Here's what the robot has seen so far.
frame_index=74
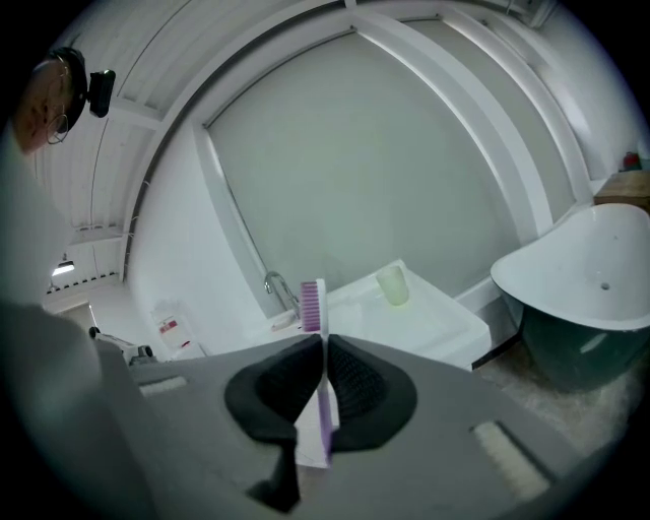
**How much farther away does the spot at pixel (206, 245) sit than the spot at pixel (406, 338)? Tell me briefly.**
Roughly 579 millimetres.

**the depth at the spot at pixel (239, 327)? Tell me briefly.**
I'd say 892 millimetres.

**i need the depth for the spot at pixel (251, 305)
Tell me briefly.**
824 millimetres.

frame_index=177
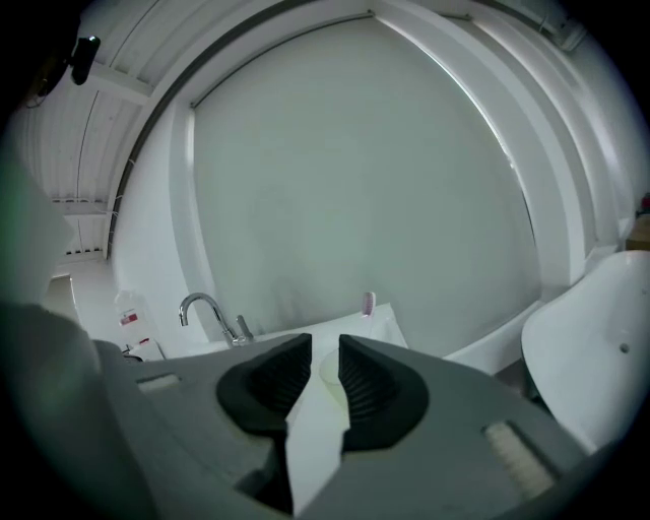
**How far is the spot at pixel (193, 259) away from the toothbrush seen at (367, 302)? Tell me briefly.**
About 816 millimetres apart.

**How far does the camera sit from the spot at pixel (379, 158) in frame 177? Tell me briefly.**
Somewhere near 477 millimetres.

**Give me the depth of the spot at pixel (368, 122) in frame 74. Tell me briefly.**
It's about 677 millimetres away.

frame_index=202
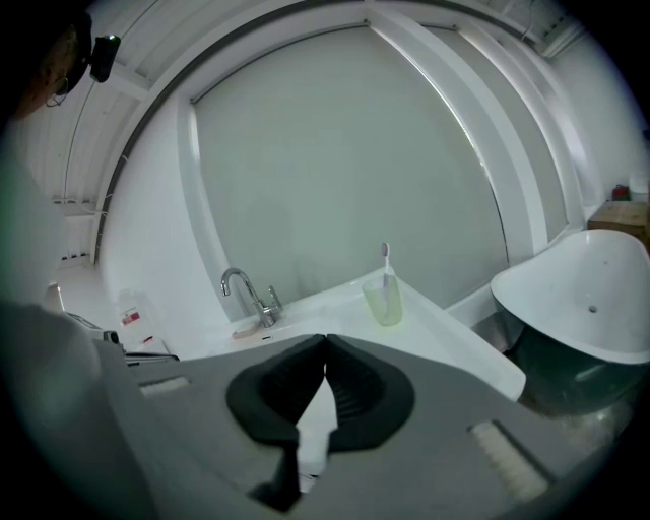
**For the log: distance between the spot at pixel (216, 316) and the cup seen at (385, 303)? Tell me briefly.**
They're about 785 millimetres apart.

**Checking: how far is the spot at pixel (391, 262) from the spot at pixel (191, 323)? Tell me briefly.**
Around 1157 millimetres, point to point.

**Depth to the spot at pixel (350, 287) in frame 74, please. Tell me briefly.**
The camera is 690 millimetres from the spot at pixel (350, 287) in frame 74.

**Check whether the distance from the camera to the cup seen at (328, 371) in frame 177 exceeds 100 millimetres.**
yes

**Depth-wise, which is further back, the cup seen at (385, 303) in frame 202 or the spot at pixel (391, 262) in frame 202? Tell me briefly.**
The spot at pixel (391, 262) in frame 202 is deeper.

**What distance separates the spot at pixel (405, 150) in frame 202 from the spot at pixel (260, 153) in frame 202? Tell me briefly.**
About 722 millimetres, straight-line.

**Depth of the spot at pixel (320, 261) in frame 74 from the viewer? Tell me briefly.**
It's about 850 millimetres away.

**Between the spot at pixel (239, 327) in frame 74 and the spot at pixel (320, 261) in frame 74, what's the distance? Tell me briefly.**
About 705 millimetres apart.

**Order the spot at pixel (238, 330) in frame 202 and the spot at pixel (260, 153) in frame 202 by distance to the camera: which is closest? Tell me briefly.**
The spot at pixel (238, 330) in frame 202 is in front.

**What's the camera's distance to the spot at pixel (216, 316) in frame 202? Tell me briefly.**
Its depth is about 652 millimetres.

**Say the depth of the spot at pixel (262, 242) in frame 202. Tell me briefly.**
About 725 millimetres.

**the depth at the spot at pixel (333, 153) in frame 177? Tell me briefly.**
The depth is 509 millimetres.

